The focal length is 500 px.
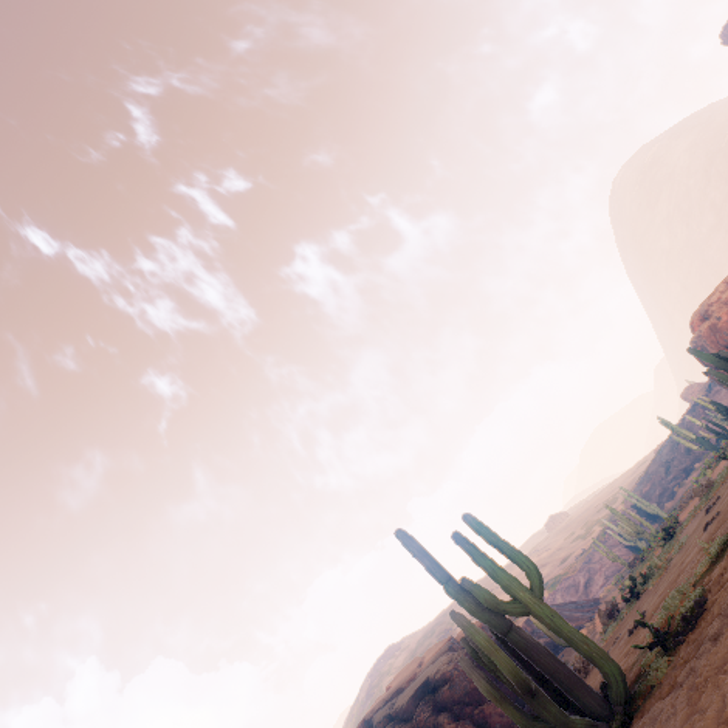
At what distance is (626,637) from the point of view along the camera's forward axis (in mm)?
12335

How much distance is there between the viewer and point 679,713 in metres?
5.03

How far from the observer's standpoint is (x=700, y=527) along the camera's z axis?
14.0 metres

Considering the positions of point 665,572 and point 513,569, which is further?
point 513,569

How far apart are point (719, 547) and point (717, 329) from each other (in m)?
22.0

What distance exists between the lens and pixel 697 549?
11540 millimetres

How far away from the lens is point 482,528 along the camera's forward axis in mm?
8444

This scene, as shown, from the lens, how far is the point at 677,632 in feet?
24.2

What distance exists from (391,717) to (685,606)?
15030 mm

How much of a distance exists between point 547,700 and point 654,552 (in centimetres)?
2406

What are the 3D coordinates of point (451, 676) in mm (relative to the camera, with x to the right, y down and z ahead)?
(2825, 10528, 17605)

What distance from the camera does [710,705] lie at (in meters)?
4.40

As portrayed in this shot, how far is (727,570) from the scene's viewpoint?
7541 mm

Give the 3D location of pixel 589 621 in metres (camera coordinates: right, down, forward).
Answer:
(13.12, 15.21, 31.54)

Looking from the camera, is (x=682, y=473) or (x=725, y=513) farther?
(x=682, y=473)

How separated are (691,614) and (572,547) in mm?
72140

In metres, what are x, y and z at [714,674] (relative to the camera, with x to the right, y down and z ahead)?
(3.09, 2.76, 4.88)

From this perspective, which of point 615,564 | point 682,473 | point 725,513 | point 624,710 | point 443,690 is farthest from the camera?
point 682,473

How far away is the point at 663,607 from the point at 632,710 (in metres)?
3.24

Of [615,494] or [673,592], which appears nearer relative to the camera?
[673,592]

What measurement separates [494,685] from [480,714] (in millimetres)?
11162

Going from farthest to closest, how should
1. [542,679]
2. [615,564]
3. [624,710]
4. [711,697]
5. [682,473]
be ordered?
[682,473], [615,564], [542,679], [624,710], [711,697]

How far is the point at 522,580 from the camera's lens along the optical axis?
2900 inches
